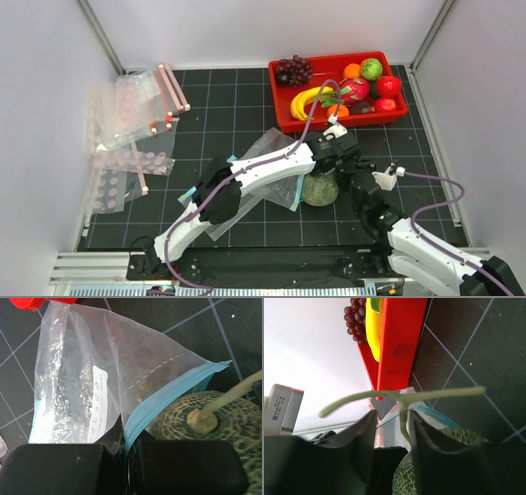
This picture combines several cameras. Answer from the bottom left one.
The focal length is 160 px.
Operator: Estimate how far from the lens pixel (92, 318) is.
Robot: around 8.6 in
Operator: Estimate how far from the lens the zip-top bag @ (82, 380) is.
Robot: around 10.1 in
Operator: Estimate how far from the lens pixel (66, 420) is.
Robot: around 11.4 in
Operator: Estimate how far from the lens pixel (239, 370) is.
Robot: around 6.8 in
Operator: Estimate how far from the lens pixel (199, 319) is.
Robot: around 6.8 in
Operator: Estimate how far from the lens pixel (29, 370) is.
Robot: around 11.7 in
